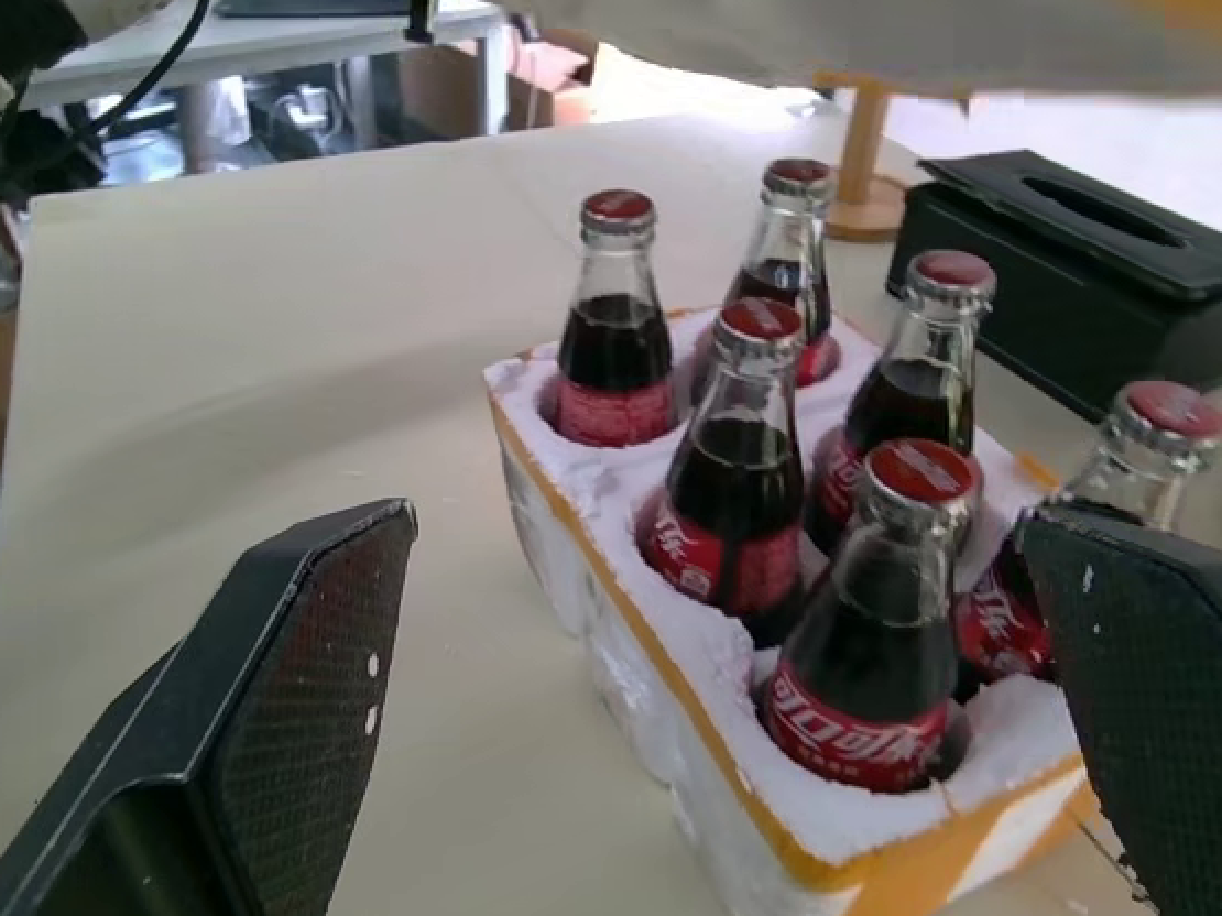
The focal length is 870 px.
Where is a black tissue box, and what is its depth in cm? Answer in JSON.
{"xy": [1099, 254], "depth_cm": 50.0}
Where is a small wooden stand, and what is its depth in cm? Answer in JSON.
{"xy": [859, 159], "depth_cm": 73.8}
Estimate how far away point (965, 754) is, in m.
0.246
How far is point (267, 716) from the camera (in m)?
0.064
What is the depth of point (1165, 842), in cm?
7.4
